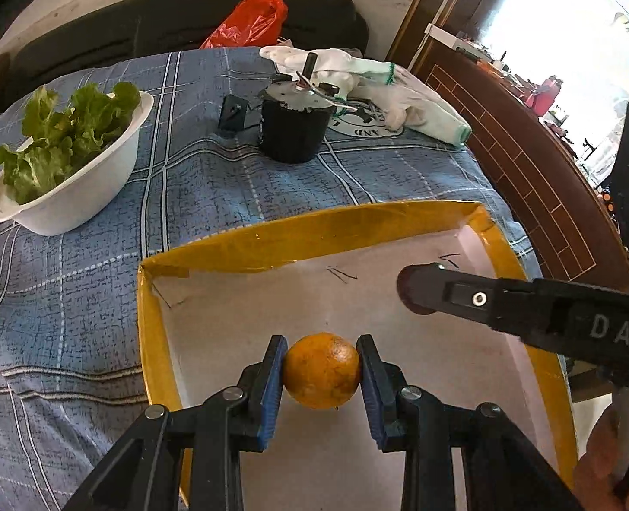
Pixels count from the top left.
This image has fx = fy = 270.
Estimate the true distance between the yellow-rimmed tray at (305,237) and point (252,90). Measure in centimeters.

21.5

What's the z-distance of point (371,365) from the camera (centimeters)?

9.2

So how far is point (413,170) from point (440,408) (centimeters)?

22.9

